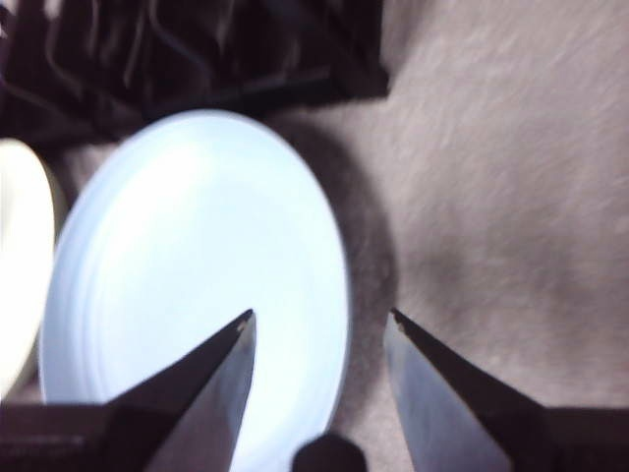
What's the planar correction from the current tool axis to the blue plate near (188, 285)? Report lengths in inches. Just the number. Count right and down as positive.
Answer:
[-2.9, 1.7]
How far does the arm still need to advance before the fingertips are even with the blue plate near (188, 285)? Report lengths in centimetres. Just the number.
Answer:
10.3
